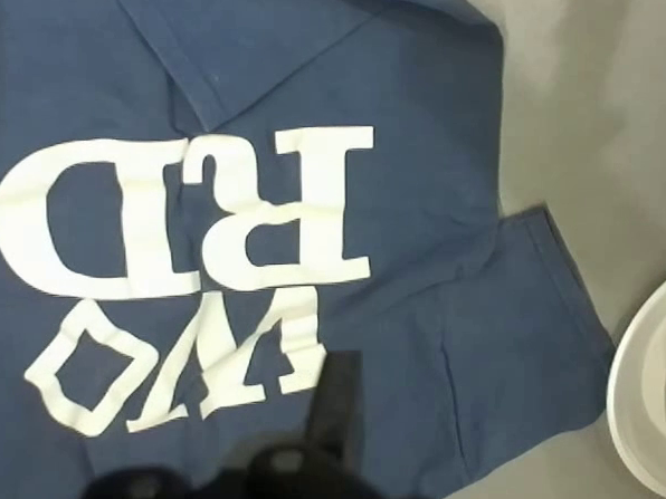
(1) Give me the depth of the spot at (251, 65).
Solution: around 51 cm
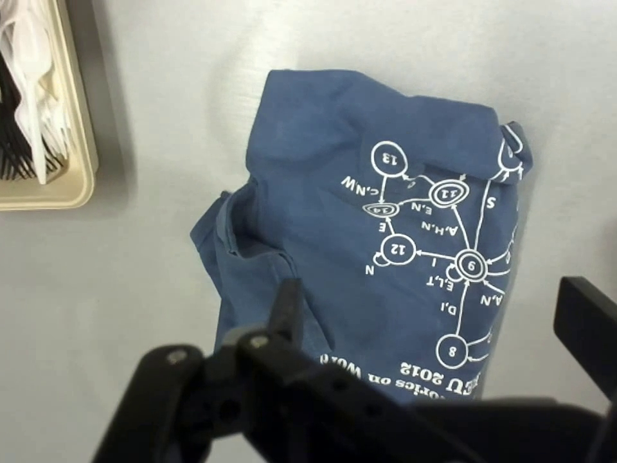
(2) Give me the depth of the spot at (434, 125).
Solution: around 33 cm
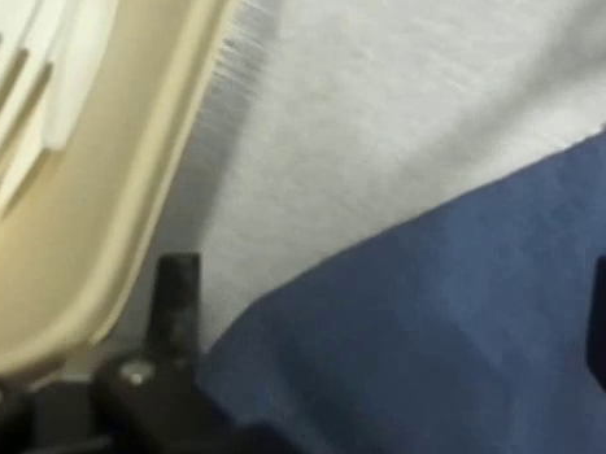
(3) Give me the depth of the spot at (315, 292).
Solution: around 19 cm
